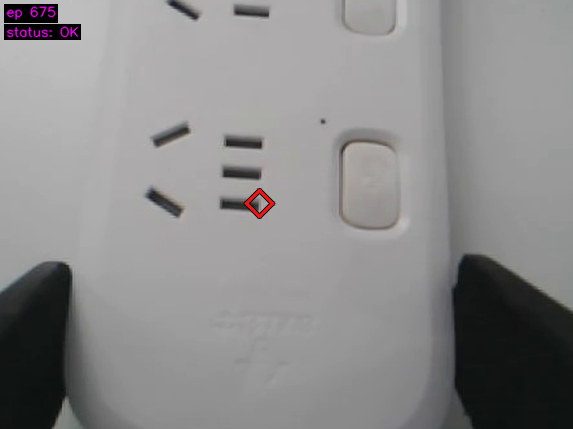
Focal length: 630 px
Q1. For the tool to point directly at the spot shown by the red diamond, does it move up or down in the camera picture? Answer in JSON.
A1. {"estimate": "up"}

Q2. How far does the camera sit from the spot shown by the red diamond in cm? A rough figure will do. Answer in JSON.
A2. {"estimate_cm": 12}

